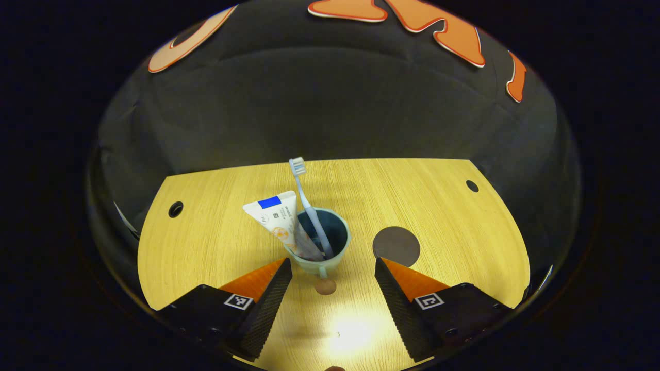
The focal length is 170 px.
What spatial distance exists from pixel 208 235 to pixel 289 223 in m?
0.274

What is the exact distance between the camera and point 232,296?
2.55 inches

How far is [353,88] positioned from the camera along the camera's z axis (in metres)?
0.246

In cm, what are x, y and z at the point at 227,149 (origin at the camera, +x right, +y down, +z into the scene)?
(-24.7, -11.1, 33.2)

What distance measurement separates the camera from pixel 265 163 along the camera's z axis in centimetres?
40.6

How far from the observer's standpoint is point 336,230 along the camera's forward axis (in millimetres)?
230

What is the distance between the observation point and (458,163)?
0.495 m

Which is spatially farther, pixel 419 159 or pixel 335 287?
pixel 419 159

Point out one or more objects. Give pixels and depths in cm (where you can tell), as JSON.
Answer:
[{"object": "dark round coaster", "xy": [396, 245], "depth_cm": 28.7}, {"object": "toothbrush", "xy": [309, 206]}, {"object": "pale blue cup", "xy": [320, 246]}, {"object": "wooden desktop", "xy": [438, 206], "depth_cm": 35.5}, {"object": "white toothpaste tube", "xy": [281, 222], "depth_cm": 13.8}]

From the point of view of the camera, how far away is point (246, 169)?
411 mm

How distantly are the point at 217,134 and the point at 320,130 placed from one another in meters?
0.235

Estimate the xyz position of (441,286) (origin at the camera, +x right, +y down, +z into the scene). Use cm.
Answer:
(7.6, 7.4, 7.4)

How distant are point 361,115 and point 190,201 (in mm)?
490

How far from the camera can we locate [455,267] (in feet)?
0.793

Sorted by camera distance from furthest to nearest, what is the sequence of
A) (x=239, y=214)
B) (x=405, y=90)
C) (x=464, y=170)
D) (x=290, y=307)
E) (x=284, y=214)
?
1. (x=464, y=170)
2. (x=239, y=214)
3. (x=405, y=90)
4. (x=290, y=307)
5. (x=284, y=214)

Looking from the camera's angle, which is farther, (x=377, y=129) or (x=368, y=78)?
(x=377, y=129)

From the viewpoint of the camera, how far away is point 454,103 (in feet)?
0.854

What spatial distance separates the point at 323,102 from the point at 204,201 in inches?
15.07
